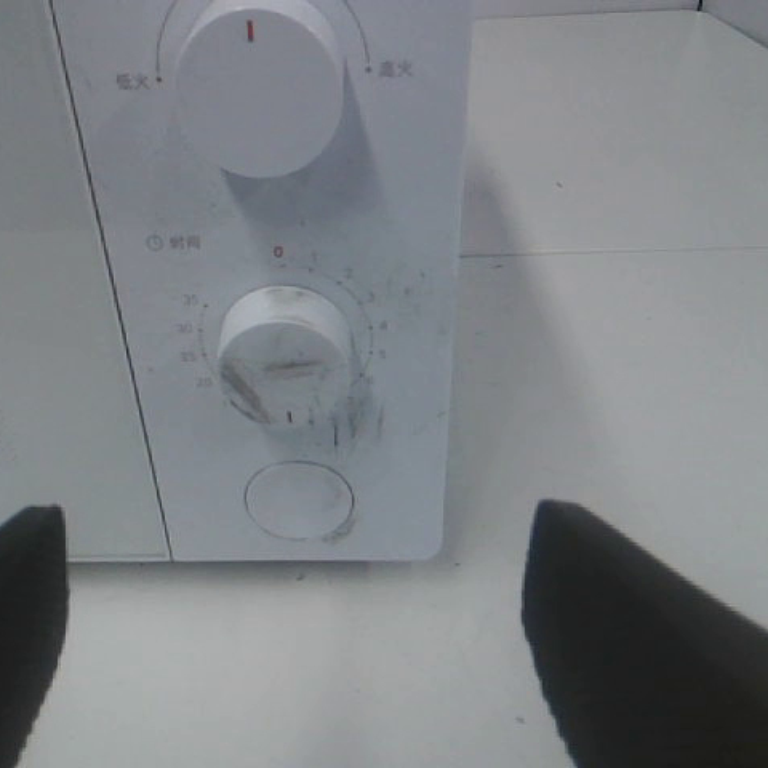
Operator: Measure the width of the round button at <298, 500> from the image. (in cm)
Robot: 3.4 cm, roughly.
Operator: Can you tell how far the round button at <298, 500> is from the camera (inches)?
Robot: The camera is 10.2 in from the round button at <298, 500>.
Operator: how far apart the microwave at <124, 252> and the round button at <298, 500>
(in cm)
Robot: It's about 10.0 cm.
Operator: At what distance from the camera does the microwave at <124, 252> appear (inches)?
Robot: Somewhere near 8.3 in.
